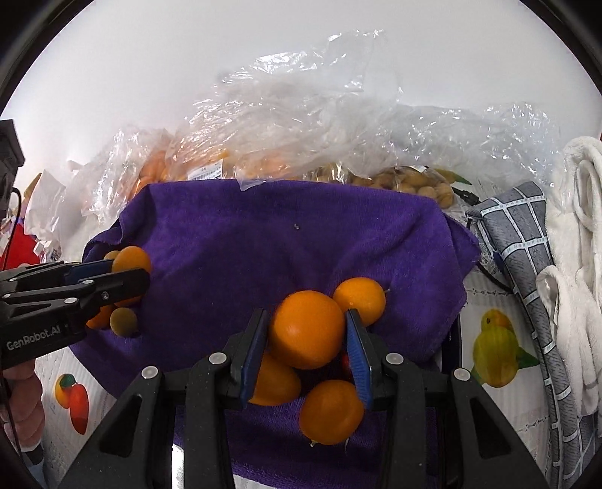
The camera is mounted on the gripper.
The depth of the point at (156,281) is 0.178 meters.
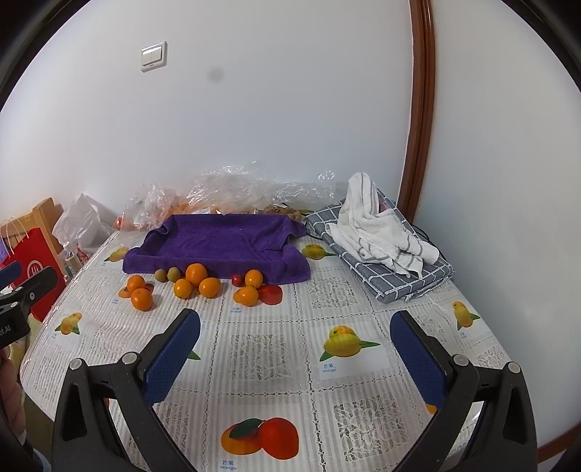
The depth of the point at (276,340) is 0.292 meters.
